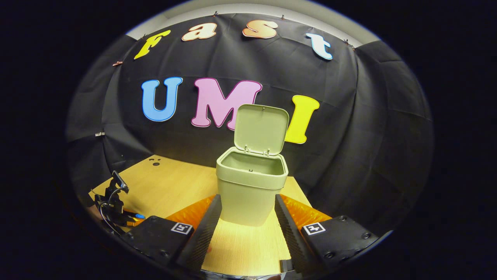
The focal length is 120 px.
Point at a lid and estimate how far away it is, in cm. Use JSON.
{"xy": [261, 123], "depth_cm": 44.6}
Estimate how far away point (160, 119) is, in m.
0.594
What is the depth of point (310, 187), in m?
0.824
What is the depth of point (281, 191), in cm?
64.0
